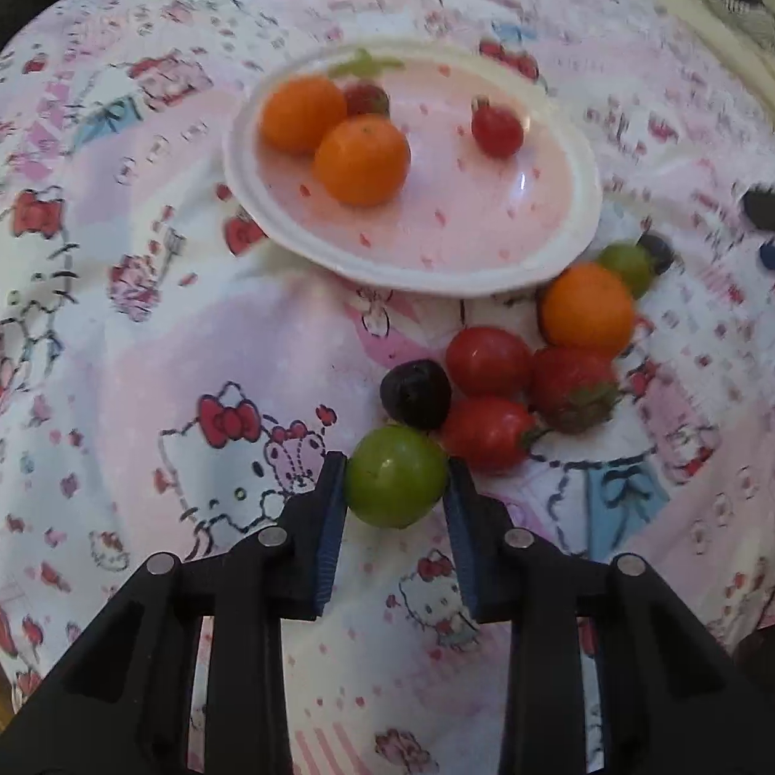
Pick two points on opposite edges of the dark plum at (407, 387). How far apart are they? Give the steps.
Actual size ≈ 2.6 cm
Edge pixels: (383, 378), (450, 405)
Size in the image = sqrt((450 - 383)^2 + (405 - 378)^2) = 72 px
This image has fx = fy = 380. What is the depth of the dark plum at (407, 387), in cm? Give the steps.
Depth = focal length * actual size / size in the image = 380 * 2.6 / 72 = 13.7 cm
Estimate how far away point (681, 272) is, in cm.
17.9
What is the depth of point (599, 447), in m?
0.13
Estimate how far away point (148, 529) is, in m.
0.11
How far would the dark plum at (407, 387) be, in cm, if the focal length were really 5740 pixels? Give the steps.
Depth = focal length * actual size / size in the image = 5740 * 2.6 / 72 = 207.3 cm
